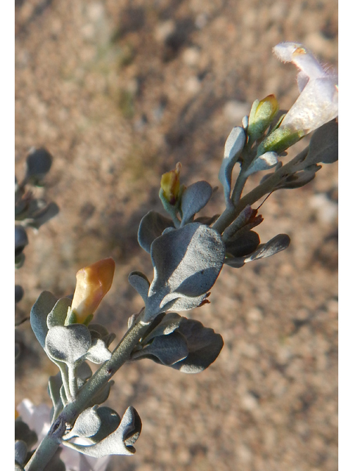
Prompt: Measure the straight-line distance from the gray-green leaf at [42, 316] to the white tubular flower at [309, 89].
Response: roughly 4.6 centimetres

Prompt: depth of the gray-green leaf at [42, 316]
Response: Looks like 8.0 centimetres.

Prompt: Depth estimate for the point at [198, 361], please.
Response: Close to 8.5 centimetres.

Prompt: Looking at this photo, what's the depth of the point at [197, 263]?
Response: 6.8 centimetres from the camera.

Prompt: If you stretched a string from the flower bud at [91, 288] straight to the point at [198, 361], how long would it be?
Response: Around 2.1 centimetres.

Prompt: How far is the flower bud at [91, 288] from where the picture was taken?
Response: Depth: 7.5 centimetres.

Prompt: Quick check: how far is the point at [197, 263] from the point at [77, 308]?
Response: Just about 1.9 centimetres.

